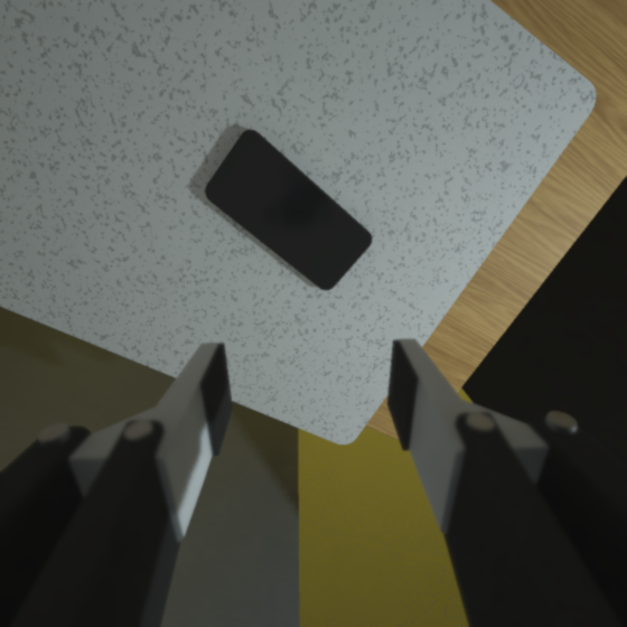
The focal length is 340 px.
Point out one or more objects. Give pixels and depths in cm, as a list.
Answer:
- phone (287, 211): 30.6 cm

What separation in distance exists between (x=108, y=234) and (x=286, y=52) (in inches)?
8.54

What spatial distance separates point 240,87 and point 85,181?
0.155 metres

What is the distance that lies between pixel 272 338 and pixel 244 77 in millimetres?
231

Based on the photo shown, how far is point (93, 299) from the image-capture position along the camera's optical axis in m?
0.336

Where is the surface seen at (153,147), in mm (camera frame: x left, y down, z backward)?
(134, -140, -290)

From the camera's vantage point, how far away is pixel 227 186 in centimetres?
29.6

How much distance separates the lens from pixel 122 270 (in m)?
0.327

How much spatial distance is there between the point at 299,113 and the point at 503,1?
176mm

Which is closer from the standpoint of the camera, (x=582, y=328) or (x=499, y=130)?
(x=499, y=130)

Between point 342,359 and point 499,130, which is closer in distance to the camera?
point 499,130

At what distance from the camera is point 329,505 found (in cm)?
150.3

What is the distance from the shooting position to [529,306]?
69.3cm

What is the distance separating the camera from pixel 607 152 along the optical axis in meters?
0.309

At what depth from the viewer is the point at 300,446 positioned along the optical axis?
4.516 feet

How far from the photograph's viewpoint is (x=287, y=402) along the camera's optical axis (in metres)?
0.389

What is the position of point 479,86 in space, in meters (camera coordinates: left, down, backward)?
(-0.137, -0.187, -0.285)

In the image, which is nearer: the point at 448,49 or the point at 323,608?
the point at 448,49
